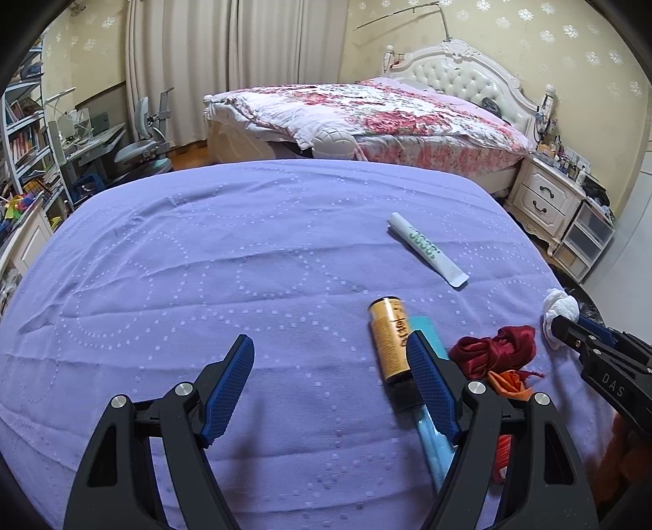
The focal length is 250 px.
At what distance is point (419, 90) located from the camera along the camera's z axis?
161.0 centimetres

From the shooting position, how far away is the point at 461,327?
0.166 m

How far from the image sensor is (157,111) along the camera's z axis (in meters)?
1.595

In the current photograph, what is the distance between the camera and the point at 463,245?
0.765ft

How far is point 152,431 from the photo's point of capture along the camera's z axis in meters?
0.056

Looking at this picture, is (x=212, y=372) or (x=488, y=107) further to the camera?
(x=488, y=107)

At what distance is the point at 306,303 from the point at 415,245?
0.113m

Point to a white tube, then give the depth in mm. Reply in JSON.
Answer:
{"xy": [428, 251], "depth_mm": 209}

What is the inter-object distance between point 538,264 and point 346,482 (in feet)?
0.985

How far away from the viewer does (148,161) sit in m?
1.634

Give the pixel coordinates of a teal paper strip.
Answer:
(424, 326)

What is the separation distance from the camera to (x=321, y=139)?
0.468 metres

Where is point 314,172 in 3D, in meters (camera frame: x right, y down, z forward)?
(-0.021, -0.139, 0.322)

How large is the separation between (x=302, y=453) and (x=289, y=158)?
672 mm

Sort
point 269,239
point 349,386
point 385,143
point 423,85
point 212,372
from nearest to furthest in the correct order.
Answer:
point 212,372 < point 349,386 < point 269,239 < point 385,143 < point 423,85

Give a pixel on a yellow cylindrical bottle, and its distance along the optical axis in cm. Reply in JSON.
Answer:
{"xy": [387, 338], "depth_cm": 14.0}

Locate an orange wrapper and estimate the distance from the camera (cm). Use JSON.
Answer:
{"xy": [509, 381], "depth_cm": 10.5}

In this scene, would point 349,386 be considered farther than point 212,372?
Yes

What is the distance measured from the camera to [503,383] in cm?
10.5

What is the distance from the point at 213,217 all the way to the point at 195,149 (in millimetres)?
2711

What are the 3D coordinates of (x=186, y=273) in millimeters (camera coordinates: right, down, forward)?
(-120, 0, 186)
